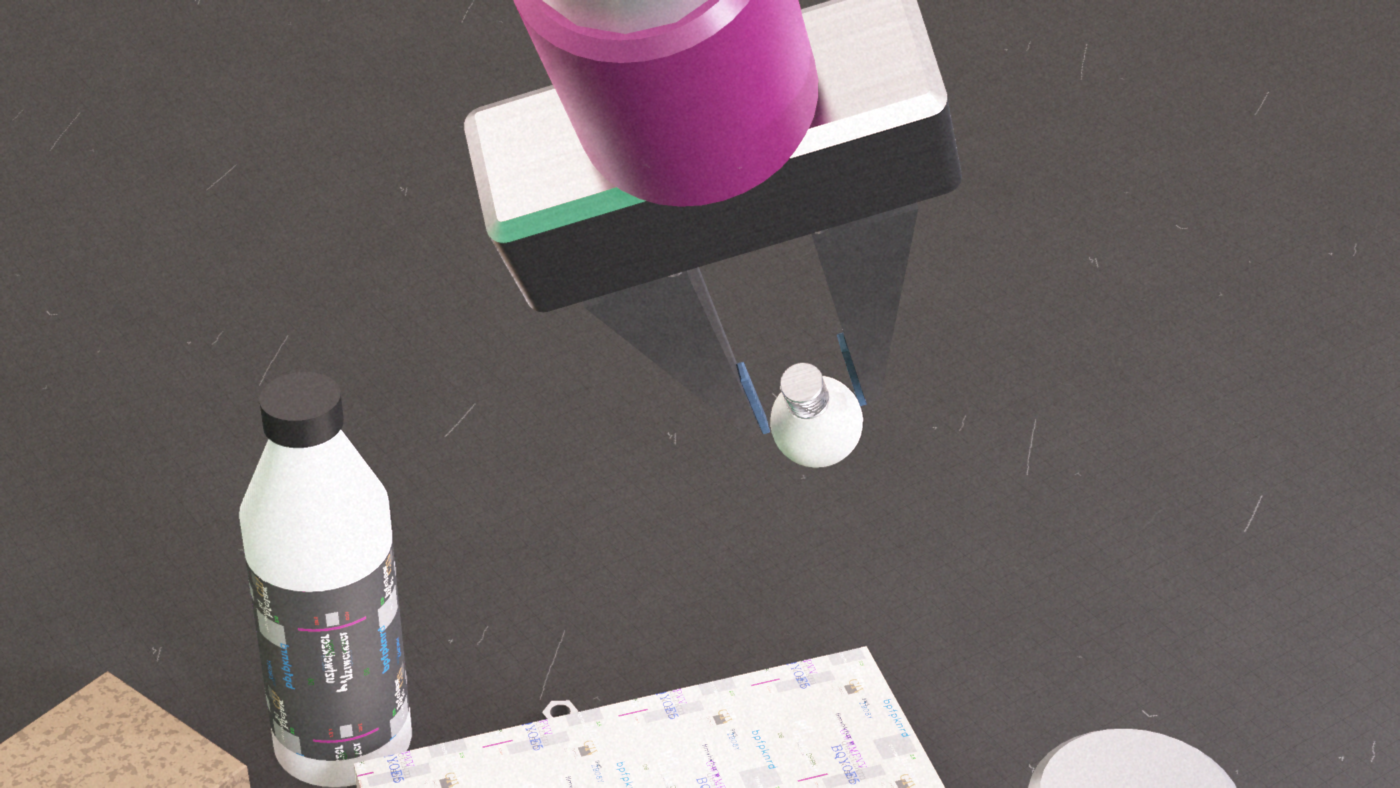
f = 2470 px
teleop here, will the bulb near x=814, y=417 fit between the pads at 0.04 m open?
yes
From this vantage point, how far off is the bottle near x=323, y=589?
0.935 m
